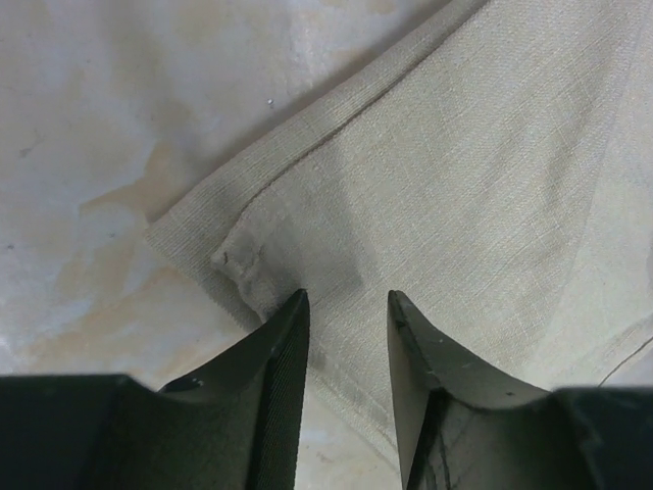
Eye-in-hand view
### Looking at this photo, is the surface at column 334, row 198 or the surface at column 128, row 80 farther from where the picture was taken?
It would be the surface at column 334, row 198.

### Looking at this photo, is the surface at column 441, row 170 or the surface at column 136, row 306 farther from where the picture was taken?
It would be the surface at column 441, row 170.

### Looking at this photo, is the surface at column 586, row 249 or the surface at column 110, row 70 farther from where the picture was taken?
It would be the surface at column 586, row 249.

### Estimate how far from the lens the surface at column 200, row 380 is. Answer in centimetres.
It's 7.7 cm away.

